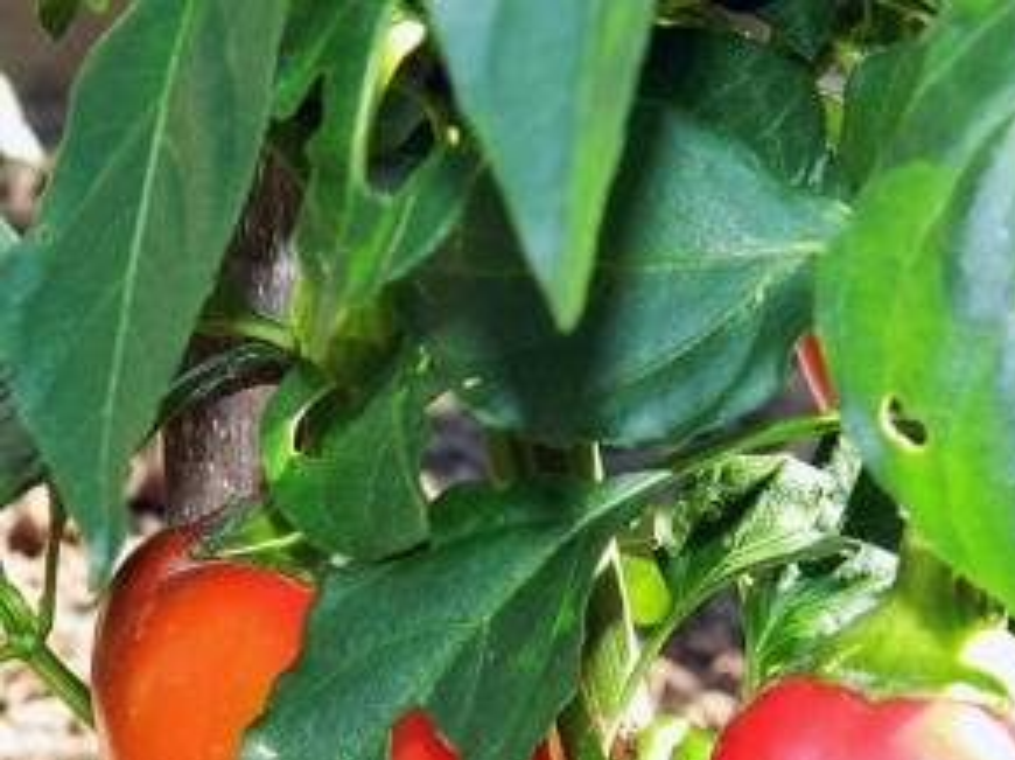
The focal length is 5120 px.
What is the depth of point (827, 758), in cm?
70.0
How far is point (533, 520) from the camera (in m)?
0.72
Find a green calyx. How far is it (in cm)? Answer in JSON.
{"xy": [897, 635], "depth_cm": 70.6}
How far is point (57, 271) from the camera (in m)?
0.63
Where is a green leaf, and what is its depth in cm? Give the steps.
Position in the image: (645, 288)
Edge pixels: (460, 394), (810, 190)
Size in the image = √((810 − 460)² + (394 − 190)²) = 405 px
Physical size ≈ 5.4 cm
Depth = focal length × physical size / size in the image = 5120 × 5.4 / 405 = 68.3 cm
